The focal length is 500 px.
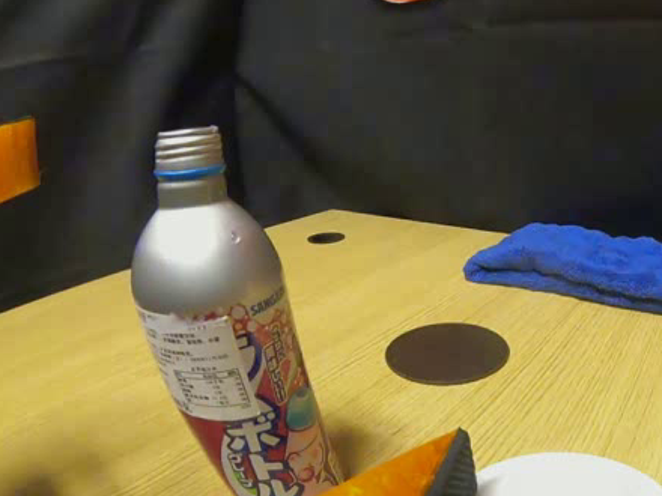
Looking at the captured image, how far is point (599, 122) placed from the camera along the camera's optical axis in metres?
0.49

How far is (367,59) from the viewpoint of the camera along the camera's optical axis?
75.4 centimetres

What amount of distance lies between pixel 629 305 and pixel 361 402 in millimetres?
265

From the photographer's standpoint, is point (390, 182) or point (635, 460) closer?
point (635, 460)

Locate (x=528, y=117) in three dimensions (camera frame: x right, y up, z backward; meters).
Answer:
(0.244, 0.193, -0.560)

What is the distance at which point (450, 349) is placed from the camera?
37.0cm

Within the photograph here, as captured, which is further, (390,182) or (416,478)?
(390,182)

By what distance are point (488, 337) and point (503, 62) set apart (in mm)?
415

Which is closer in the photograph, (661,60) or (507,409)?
(507,409)

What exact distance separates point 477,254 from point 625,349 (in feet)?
0.79

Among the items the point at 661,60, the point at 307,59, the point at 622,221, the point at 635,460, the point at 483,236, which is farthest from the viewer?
the point at 307,59

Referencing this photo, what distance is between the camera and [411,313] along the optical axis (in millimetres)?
450

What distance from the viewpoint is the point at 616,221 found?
0.51m

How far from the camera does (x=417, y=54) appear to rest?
26.33 inches

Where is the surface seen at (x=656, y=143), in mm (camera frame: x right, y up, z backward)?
(356, 139, -437)

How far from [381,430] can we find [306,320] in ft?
0.64

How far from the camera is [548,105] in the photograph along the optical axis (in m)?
0.53

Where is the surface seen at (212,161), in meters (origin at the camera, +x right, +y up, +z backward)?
(-0.047, 0.034, -0.177)

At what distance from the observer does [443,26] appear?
618mm

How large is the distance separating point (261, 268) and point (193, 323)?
0.03 metres

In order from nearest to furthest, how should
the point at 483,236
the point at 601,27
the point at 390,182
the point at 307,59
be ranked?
the point at 601,27
the point at 483,236
the point at 390,182
the point at 307,59

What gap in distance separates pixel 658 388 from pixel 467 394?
0.432ft

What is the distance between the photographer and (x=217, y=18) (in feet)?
3.12
